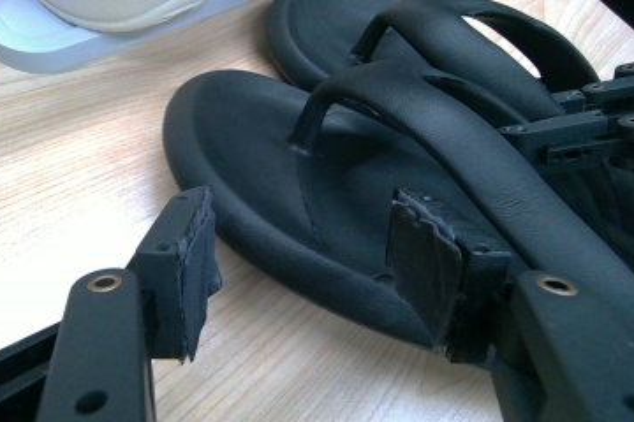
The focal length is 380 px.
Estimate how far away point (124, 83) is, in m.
0.182
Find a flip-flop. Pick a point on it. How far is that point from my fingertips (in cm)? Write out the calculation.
Where the fingertips would meet: at (298, 217), depth ≈ 11.2 cm
Flip-flop: at (330, 36), depth ≈ 22.5 cm
Ahead = object depth - fingertip depth = 22.5 - 11.2 = 11.3 cm
Right of the fingertips ≈ 2.9 cm
Down from the fingertips ≈ -10.6 cm
Straight-line distance = √(ahead² + right² + down²) = √(11.3² + 2.9² + (-10.6)²) = 15.8 cm
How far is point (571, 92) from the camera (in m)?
0.176
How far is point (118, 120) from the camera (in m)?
0.173
